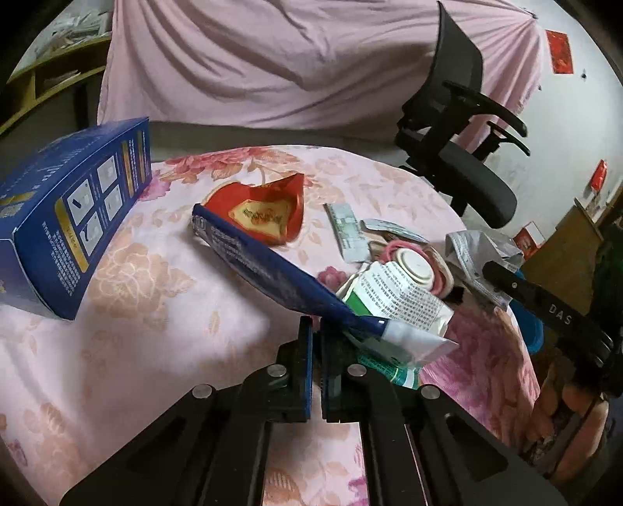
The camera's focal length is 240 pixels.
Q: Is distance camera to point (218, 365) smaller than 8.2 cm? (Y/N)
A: N
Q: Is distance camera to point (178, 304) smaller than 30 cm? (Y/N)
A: Y
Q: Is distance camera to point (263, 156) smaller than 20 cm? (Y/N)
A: N
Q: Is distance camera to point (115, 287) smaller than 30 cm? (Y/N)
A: Y
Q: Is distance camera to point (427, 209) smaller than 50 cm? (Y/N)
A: Y
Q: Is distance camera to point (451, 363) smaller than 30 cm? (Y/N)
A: Y
